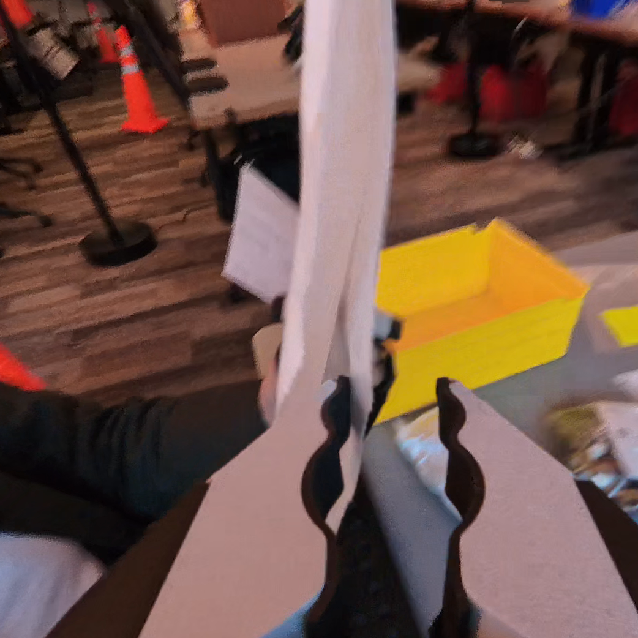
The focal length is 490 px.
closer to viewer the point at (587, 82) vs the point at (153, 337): the point at (153, 337)
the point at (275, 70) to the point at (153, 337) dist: 1.13 m
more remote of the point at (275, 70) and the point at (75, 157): the point at (75, 157)
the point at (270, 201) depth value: 1.76 m
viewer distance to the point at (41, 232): 3.51 m
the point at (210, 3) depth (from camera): 2.62 m
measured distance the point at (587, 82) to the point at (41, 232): 3.40 m
